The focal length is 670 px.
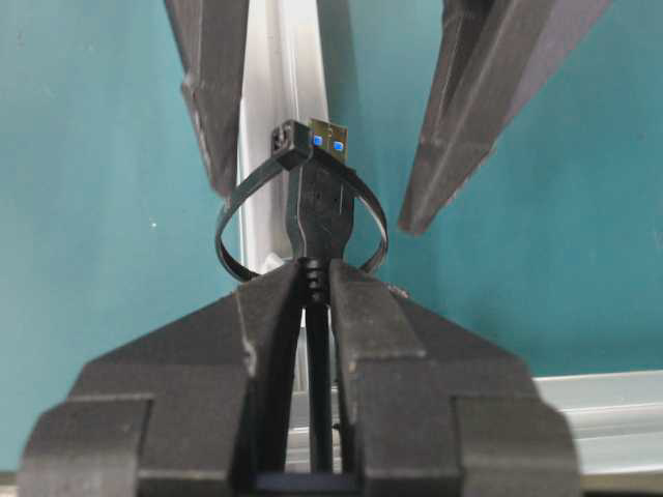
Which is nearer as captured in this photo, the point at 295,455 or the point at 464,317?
the point at 295,455

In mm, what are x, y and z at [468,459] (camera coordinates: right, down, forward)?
(14, 20, 66)

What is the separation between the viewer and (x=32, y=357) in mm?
201

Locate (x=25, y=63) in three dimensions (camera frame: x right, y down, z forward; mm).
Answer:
(-108, -70, 241)

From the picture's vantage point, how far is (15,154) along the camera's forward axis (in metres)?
0.23

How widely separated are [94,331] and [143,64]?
4.09 inches

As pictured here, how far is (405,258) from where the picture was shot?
0.24m

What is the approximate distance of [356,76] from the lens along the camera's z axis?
0.27 m

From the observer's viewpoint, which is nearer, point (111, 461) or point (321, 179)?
point (111, 461)

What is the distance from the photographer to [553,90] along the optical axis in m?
0.28

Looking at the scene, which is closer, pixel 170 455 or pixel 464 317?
pixel 170 455

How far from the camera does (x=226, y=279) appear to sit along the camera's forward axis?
0.22 metres

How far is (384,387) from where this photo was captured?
76 millimetres

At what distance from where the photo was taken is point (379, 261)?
18.2cm

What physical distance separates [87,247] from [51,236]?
1.2 centimetres

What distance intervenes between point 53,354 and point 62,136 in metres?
0.08

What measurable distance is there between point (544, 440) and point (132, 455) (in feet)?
0.14
